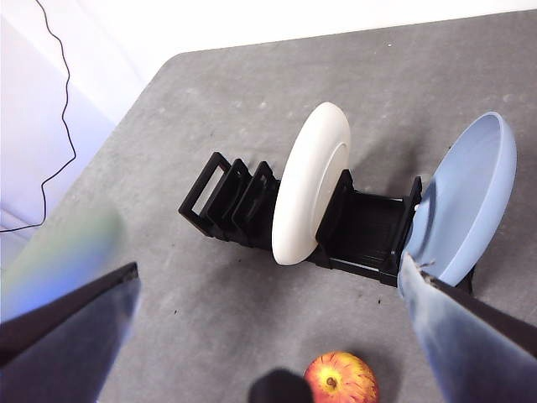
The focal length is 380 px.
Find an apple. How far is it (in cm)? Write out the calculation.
Location: (338, 377)
Opposite edges: (304, 376), (374, 376)
Span in the image = 374 − 304 = 70 px
Actual span ≈ 6.8 cm
Distance = focal length × actual span ÷ span in the image = 380 × 6.8 ÷ 70 = 36.9 cm
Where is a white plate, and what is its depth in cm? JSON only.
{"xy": [317, 159], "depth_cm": 37.1}
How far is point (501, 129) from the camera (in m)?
0.31
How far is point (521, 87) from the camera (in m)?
0.53
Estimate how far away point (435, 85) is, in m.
0.60
